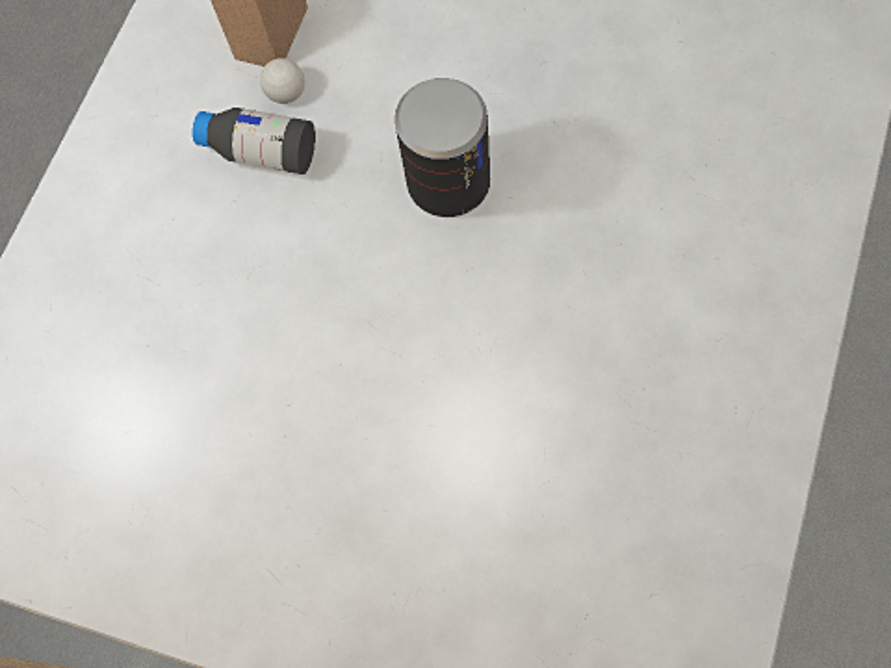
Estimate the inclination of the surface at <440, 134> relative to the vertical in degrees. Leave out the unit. 90
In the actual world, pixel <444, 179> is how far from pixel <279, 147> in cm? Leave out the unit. 15.5
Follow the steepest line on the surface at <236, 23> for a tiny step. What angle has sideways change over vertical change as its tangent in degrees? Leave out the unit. 0
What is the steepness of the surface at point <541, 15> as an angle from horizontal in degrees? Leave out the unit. 0
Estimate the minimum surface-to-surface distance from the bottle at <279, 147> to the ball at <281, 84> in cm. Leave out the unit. 2.0
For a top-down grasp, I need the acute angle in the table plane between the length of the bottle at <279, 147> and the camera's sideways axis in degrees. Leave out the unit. 13
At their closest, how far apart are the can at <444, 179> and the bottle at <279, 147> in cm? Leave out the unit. 8.8
